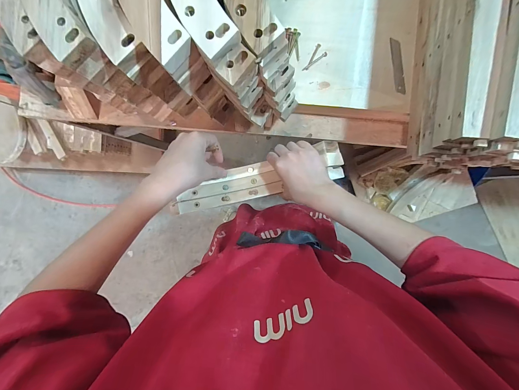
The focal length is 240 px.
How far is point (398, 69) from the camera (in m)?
0.436
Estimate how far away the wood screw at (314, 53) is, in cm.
44.3
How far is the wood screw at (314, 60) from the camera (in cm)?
44.4
